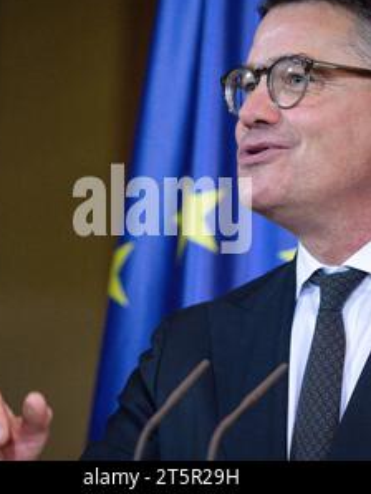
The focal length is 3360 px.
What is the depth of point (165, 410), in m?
2.659
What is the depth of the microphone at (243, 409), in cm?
264.8
